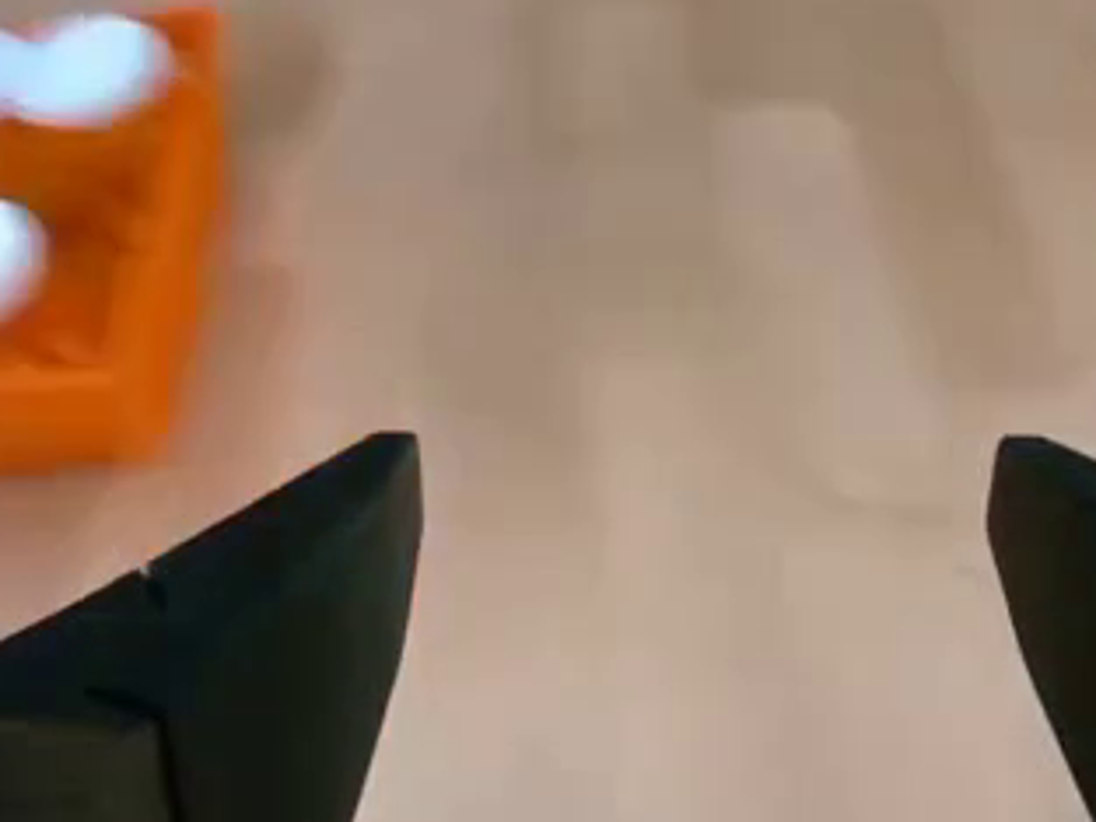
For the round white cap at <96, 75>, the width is 4.2 cm.
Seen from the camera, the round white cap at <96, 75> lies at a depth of 33.4 cm.
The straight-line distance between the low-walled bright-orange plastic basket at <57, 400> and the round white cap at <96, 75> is 10.3 cm.
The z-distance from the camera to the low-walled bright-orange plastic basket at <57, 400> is 28.8 cm.
